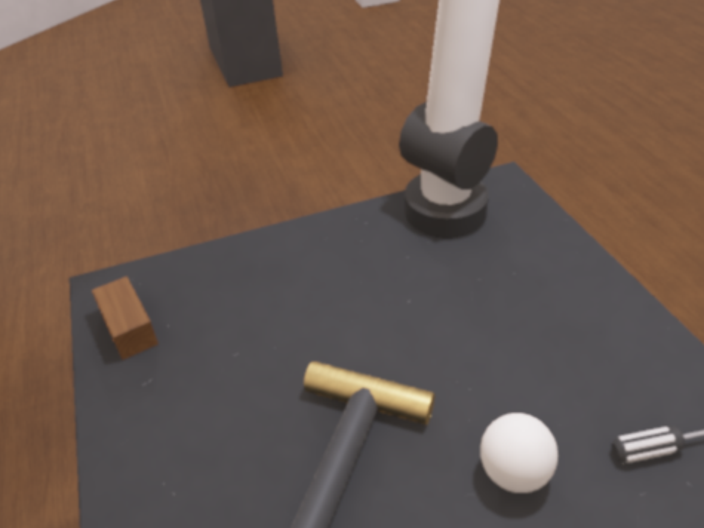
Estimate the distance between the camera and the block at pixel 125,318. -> 0.633 meters
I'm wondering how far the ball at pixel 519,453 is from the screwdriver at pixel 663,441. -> 0.127 meters
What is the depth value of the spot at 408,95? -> 2.256 meters
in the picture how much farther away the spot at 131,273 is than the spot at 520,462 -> 0.252 meters
